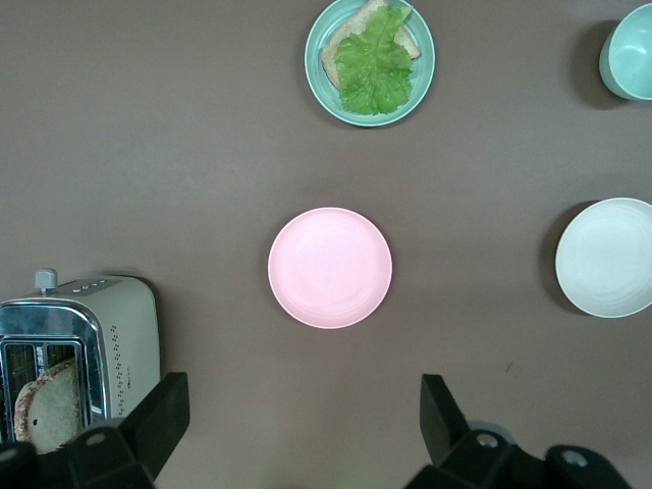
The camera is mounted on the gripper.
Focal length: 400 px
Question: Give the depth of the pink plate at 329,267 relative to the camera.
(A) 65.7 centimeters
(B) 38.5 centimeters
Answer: A

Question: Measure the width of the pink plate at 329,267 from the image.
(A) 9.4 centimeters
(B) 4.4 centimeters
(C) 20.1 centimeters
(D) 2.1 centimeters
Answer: C

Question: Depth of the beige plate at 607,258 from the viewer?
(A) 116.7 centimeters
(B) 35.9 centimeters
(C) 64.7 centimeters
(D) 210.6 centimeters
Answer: C

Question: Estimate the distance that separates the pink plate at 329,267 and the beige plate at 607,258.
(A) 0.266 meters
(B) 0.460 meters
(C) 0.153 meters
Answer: B

